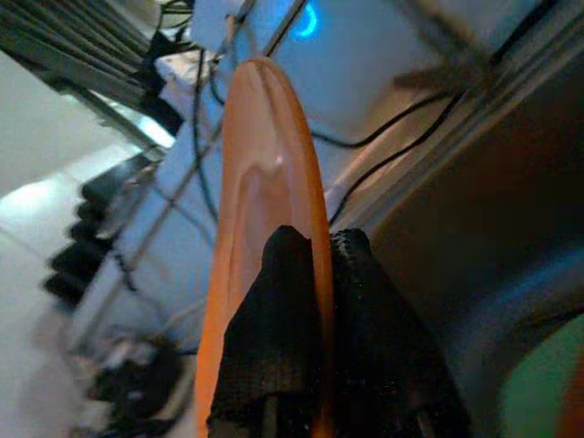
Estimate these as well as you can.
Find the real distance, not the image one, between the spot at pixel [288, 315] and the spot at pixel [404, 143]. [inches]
~14.8 in
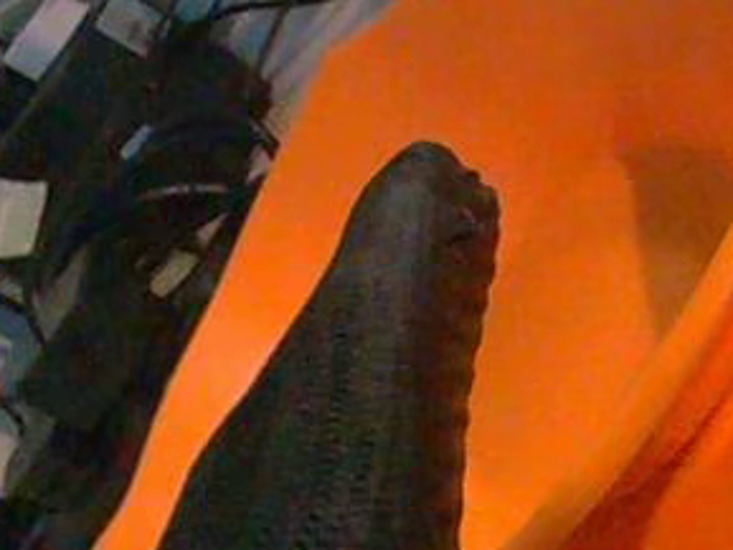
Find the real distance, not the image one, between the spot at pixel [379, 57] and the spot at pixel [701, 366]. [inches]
~7.5 in
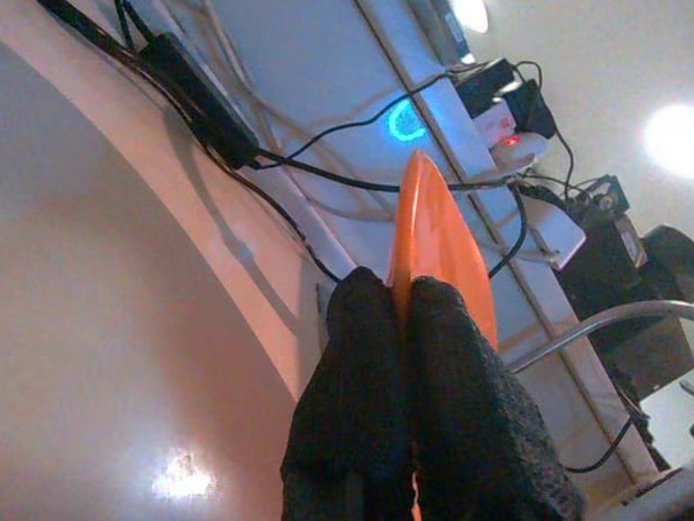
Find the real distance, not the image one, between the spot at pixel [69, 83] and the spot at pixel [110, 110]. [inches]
~1.2 in
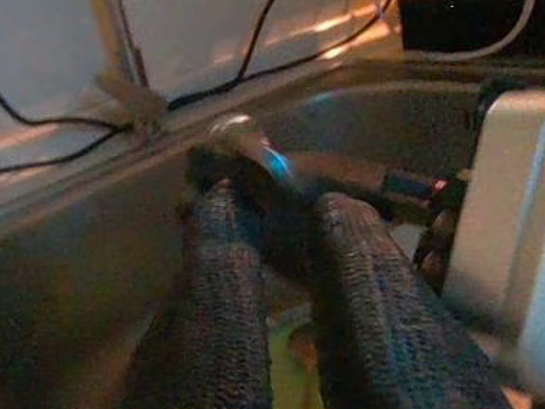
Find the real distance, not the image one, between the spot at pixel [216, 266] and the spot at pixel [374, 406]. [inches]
~1.1 in
